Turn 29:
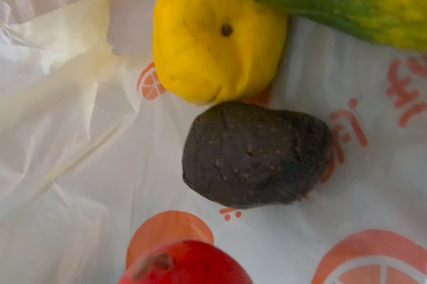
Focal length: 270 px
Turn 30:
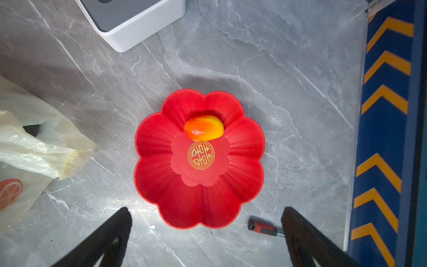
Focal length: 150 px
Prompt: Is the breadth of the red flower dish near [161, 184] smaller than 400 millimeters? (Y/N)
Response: Y

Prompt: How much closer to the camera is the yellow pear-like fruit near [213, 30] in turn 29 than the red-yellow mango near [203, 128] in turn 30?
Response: 154 millimeters

